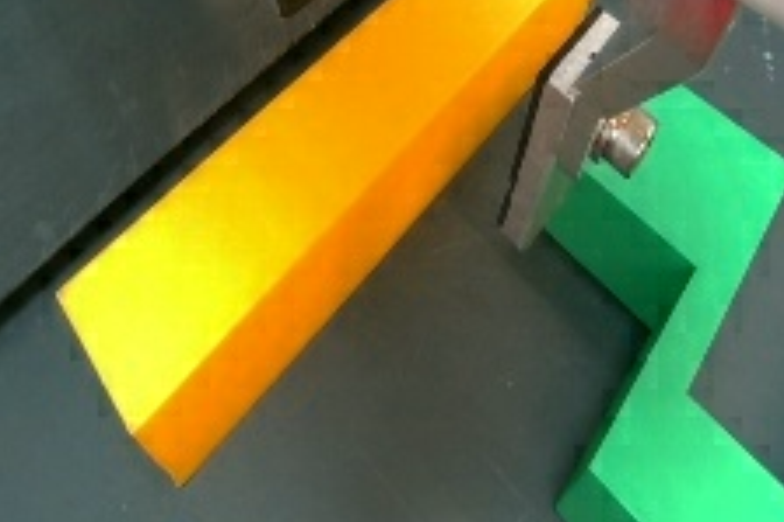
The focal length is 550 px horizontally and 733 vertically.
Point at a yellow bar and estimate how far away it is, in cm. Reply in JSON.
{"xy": [201, 303], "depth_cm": 13.3}
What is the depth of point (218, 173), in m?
0.151
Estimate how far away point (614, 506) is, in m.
0.122
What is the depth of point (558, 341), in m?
0.168
